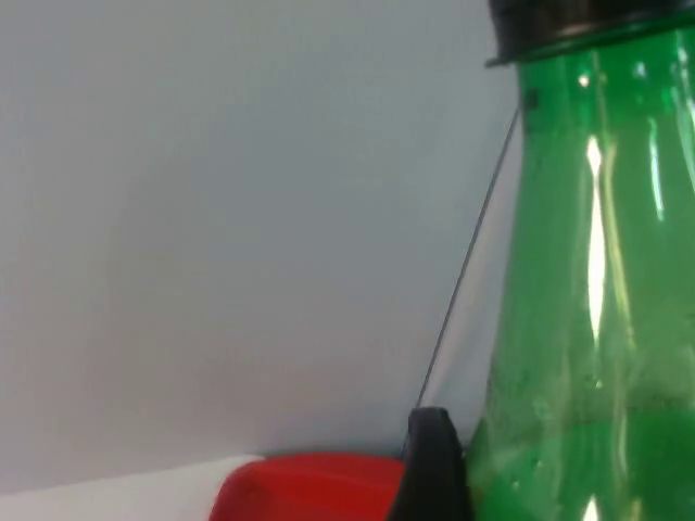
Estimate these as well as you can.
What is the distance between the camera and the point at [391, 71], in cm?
28.7 cm

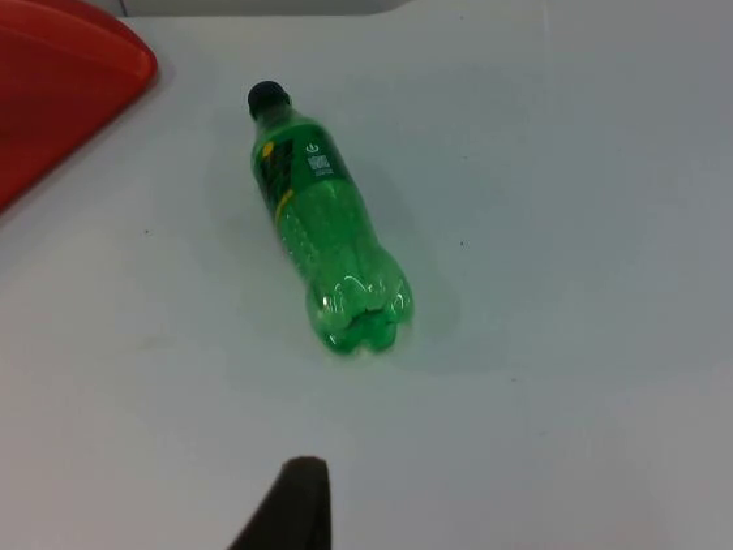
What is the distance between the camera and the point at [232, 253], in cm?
53.2 cm

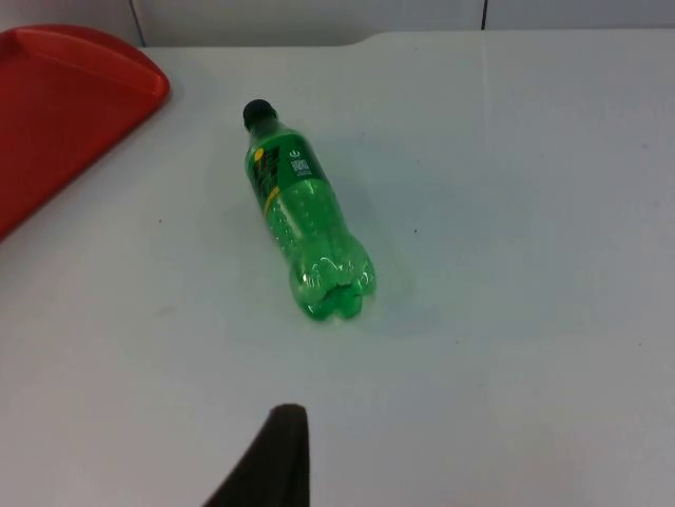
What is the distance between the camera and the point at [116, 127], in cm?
62.2 cm

